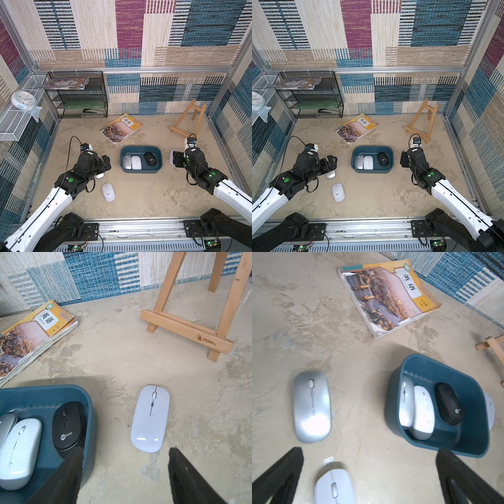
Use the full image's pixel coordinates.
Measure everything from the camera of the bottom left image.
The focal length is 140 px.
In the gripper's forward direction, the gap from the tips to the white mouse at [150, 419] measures 127 mm.
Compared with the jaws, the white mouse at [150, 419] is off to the right.
